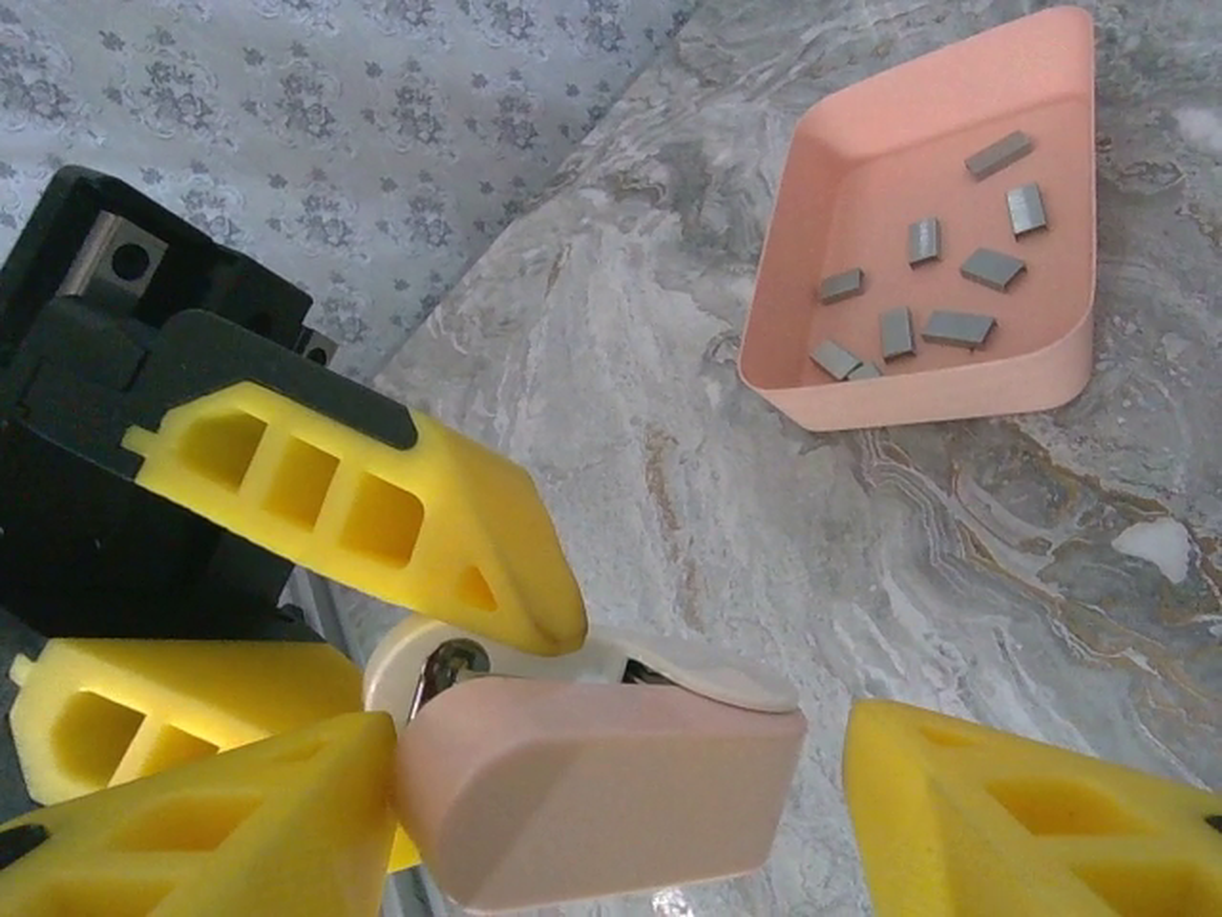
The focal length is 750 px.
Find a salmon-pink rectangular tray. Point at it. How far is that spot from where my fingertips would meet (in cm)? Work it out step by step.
Where the fingertips would meet: at (622, 741), depth ≈ 9.3 cm
Salmon-pink rectangular tray: at (881, 151), depth ≈ 38.6 cm
Forward = object depth − fingertip depth = 38.6 − 9.3 = 29.3 cm
Right of the fingertips ≈ 13.8 cm
Down from the fingertips ≈ -19.6 cm
Total distance = √(forward² + right² + down²) = √(29.3² + 13.8² + (-19.6)²) = 37.9 cm
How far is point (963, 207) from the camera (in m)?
0.339
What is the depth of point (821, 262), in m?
0.374
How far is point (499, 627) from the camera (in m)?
0.104
